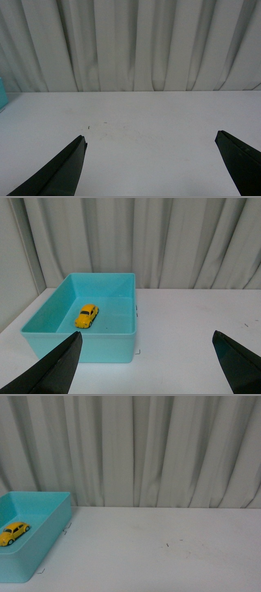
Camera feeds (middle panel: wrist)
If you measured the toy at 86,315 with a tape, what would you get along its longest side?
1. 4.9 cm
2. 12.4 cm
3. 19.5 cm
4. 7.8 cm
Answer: 4
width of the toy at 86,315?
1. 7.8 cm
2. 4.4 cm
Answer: 2
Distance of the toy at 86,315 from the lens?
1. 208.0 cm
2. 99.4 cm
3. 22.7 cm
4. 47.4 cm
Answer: 4
